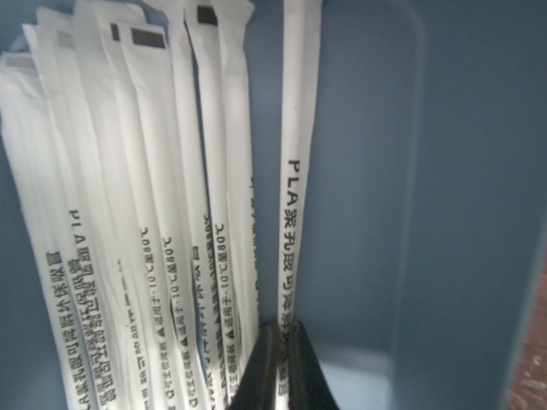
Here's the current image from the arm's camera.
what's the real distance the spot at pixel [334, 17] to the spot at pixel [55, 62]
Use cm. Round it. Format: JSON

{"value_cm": 10}

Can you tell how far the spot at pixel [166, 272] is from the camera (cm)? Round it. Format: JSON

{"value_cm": 10}

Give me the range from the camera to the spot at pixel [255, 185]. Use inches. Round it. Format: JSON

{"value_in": 3}

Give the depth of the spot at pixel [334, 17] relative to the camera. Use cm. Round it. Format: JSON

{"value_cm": 7}

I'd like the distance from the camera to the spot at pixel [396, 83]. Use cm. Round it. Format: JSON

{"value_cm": 7}

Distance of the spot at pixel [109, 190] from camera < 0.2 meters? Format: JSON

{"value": true}

